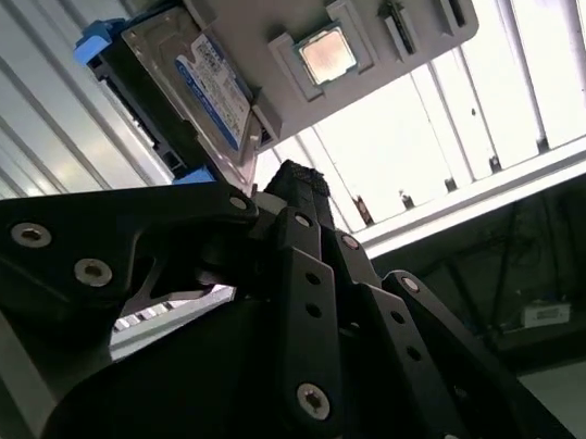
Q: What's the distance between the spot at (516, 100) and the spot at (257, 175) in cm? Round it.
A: 22 cm
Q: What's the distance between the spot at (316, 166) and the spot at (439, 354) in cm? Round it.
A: 29 cm
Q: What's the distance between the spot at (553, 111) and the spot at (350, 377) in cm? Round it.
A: 36 cm
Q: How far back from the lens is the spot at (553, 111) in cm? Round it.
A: 36 cm
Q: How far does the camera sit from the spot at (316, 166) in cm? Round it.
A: 38 cm
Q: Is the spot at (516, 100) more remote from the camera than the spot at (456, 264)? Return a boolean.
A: false
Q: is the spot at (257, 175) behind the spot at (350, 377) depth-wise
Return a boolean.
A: true
